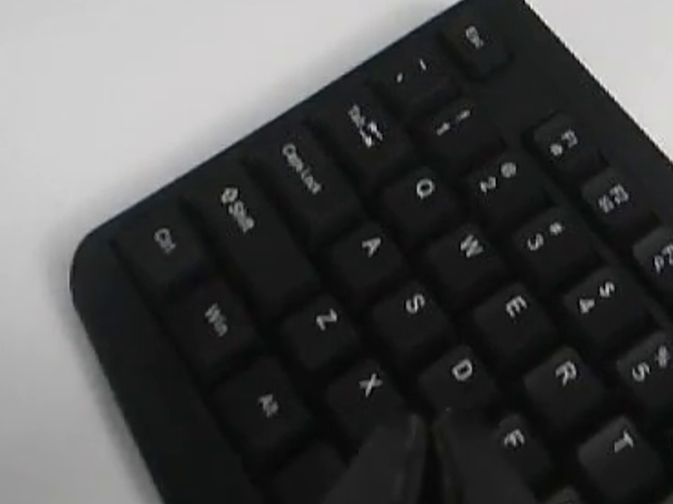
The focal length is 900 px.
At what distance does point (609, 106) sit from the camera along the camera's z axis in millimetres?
226

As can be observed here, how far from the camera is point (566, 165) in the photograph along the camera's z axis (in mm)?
218

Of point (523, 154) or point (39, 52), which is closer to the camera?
point (523, 154)

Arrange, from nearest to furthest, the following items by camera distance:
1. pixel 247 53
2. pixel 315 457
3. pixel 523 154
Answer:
pixel 315 457
pixel 523 154
pixel 247 53

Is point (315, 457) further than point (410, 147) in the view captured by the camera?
No

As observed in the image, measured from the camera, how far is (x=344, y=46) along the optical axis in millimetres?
265

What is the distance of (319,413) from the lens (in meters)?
0.203

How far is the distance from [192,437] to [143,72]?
0.369ft

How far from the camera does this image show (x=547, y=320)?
203 mm

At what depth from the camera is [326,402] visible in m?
0.203

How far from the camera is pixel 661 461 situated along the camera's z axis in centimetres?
18.8

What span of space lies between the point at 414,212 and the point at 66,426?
0.099 m

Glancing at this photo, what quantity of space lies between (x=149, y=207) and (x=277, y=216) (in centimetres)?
3.4

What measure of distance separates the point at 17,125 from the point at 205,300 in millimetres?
86

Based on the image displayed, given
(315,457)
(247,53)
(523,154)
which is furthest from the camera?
(247,53)

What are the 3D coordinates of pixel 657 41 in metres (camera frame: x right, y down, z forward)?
(0.093, -0.061, 0.257)

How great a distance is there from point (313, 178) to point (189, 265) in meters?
0.037

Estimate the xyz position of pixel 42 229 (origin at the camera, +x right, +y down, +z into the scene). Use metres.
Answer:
(-0.077, -0.006, 0.248)

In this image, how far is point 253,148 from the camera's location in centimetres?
23.5

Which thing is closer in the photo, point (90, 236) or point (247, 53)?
point (90, 236)

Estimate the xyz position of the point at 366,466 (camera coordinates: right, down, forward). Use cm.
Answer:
(0.3, 2.3, 9.7)

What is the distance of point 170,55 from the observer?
268 millimetres
